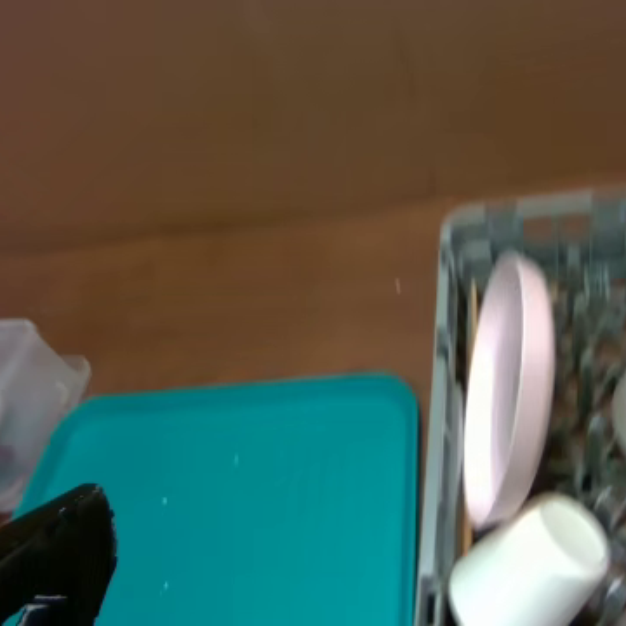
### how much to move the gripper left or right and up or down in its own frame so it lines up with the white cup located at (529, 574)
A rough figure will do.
8 centimetres to the right / 20 centimetres down

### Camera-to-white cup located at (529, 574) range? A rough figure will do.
32 centimetres

